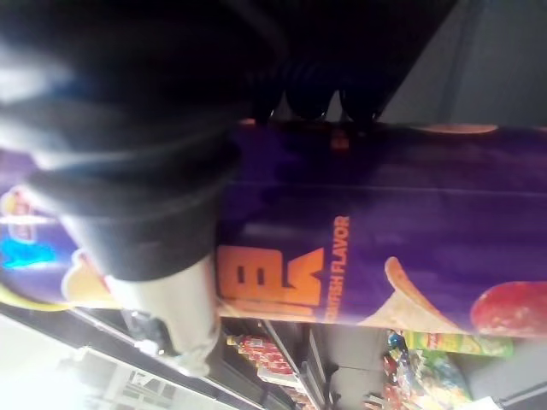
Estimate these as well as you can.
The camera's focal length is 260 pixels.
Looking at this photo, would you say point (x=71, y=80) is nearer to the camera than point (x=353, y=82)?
yes
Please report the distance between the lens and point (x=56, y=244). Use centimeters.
Maybe 8 centimeters.
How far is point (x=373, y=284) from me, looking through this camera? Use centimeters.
Roughly 8 centimeters from the viewpoint.
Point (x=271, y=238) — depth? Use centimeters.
It's 7 centimeters away.
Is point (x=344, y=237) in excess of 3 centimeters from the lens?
yes
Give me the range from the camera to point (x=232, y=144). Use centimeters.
Somewhere near 6 centimeters.
